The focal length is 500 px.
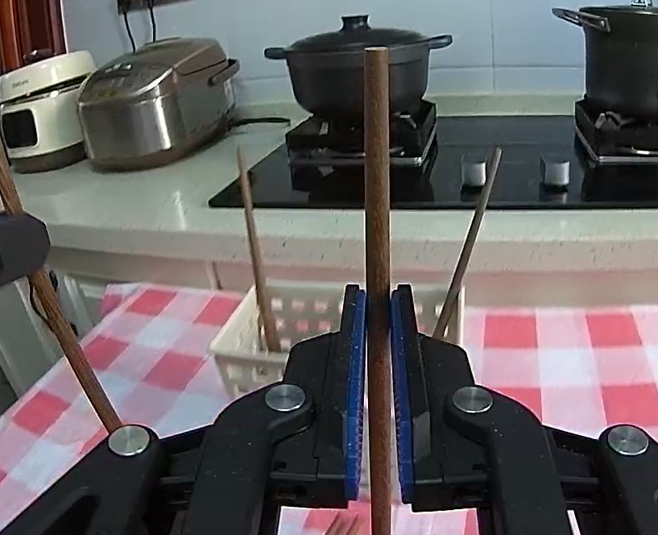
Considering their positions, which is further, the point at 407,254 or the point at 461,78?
the point at 461,78

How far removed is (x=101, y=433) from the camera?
429mm

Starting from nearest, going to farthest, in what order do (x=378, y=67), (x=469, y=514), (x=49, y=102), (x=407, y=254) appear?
(x=378, y=67)
(x=469, y=514)
(x=407, y=254)
(x=49, y=102)

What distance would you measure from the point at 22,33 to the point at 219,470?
154.0cm

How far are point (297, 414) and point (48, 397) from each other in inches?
20.32

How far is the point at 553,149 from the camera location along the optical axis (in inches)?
27.26

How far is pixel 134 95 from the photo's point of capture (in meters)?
0.778

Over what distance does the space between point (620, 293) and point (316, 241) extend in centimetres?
34.4

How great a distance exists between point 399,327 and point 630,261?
452mm

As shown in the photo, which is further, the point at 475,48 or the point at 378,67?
the point at 475,48

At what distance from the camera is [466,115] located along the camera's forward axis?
3.053 feet

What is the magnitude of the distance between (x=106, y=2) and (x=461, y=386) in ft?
4.582

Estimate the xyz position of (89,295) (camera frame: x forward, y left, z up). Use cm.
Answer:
(76.6, 40.0, -5.9)

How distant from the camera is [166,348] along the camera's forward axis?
54.9 cm

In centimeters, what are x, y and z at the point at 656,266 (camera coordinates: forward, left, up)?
(44.3, -34.2, -1.2)

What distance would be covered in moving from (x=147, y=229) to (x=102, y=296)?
0.698 feet

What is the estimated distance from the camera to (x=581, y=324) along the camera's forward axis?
0.483 meters

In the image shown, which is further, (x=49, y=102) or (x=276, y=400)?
(x=49, y=102)

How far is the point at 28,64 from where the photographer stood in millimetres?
891

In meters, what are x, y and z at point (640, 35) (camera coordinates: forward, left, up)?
(0.523, -0.423, 0.302)

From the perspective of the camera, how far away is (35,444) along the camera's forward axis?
41.2 cm

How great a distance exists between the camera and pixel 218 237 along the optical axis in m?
0.584

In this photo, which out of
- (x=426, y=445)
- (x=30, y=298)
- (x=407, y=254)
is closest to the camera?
(x=426, y=445)
